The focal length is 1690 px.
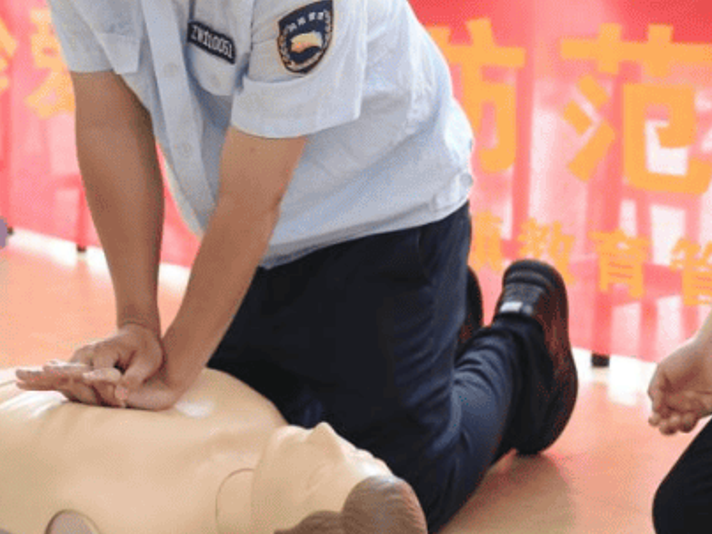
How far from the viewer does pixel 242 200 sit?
5.32 feet

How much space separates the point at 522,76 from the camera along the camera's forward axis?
2633 millimetres

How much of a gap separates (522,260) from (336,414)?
48cm

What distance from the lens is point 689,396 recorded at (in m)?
1.75

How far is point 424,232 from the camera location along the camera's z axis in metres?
1.85

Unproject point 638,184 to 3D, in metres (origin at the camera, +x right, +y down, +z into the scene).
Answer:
(0.42, -0.12, 2.48)

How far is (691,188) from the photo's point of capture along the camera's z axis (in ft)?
7.89

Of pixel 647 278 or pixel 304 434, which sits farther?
pixel 647 278

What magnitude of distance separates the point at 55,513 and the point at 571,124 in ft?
3.96

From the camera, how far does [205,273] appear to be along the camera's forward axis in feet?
5.38

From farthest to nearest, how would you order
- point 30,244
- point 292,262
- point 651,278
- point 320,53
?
1. point 30,244
2. point 651,278
3. point 292,262
4. point 320,53

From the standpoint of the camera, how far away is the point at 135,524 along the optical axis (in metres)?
1.62

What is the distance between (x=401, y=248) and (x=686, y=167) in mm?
729

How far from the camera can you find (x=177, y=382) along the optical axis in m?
1.68

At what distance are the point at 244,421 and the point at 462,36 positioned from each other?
3.91 ft

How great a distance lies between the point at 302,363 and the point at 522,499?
34 cm

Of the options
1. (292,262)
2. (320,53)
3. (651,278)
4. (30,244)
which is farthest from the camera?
(30,244)

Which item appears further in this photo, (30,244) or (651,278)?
(30,244)

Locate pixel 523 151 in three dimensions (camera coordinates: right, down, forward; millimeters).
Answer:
(264, -182, 2643)

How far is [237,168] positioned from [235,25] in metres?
0.14

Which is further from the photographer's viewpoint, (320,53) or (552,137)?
(552,137)

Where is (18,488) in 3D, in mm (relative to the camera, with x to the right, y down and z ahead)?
(-324, 212, 1657)

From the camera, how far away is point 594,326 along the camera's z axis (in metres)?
2.59
